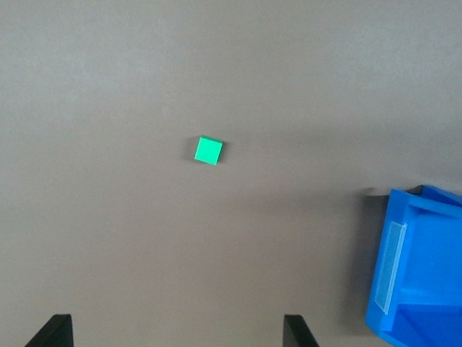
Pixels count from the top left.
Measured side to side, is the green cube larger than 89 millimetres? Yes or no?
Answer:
no
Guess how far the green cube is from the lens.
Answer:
549 millimetres
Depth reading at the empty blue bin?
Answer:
614 millimetres
